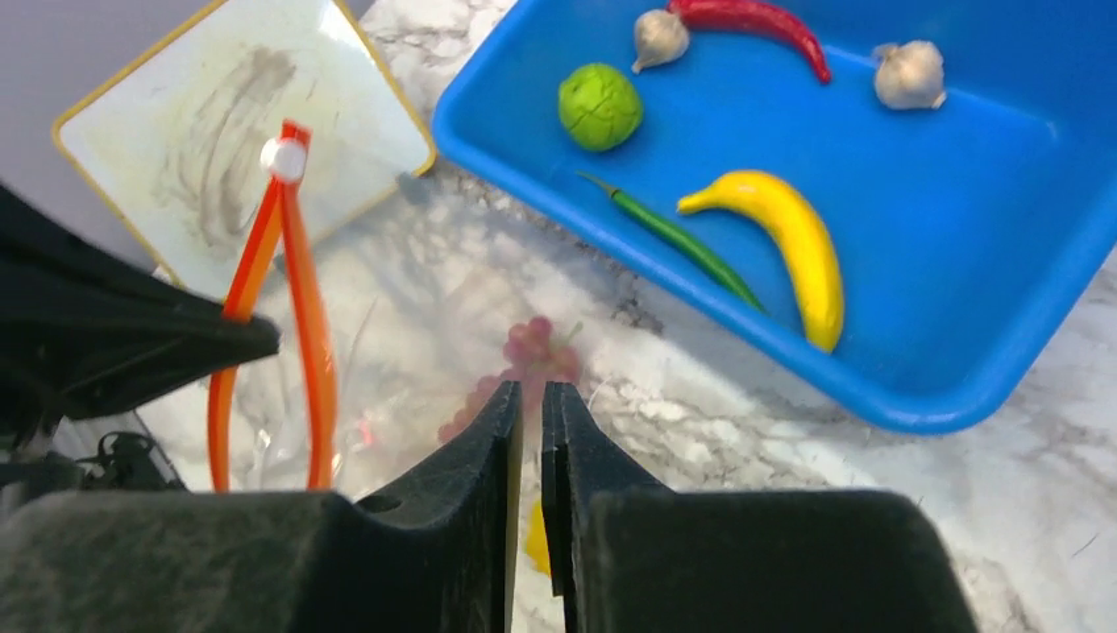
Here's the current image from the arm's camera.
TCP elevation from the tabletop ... 28cm
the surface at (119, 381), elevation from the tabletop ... 26cm
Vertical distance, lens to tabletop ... 42cm
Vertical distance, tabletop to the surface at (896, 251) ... 0cm
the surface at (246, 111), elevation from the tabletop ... 11cm
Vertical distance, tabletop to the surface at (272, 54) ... 13cm
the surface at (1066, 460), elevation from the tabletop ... 0cm
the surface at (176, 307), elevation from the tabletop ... 27cm
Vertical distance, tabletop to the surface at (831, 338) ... 3cm
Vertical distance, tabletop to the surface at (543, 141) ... 3cm
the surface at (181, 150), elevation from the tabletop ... 12cm
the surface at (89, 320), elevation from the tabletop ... 29cm
